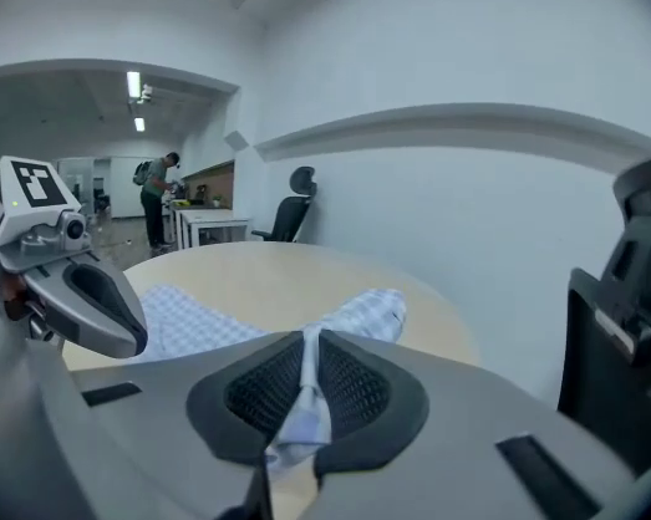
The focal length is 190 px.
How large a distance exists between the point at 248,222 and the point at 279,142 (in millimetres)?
798

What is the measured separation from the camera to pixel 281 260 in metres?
0.705

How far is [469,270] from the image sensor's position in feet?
2.665

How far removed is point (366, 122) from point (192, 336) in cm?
127.0

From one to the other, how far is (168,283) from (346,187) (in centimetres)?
110.8

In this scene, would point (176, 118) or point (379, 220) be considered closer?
point (379, 220)

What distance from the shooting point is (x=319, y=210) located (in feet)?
4.559

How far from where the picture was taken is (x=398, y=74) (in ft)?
2.215

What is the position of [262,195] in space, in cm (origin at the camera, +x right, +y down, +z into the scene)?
(-67.2, -67.4, 185.2)

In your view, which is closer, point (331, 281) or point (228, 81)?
point (331, 281)

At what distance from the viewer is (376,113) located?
2.724ft

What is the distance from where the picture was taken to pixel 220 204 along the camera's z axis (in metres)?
2.612

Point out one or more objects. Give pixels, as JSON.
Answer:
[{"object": "fabric", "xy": [303, 402]}, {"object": "person", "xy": [153, 198]}]

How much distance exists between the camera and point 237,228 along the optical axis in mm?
1959

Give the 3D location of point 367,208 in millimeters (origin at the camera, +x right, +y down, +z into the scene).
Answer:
(264, -315, 1122)

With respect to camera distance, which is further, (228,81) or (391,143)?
(228,81)

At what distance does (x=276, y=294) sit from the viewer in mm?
462

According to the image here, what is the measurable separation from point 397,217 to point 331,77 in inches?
40.59
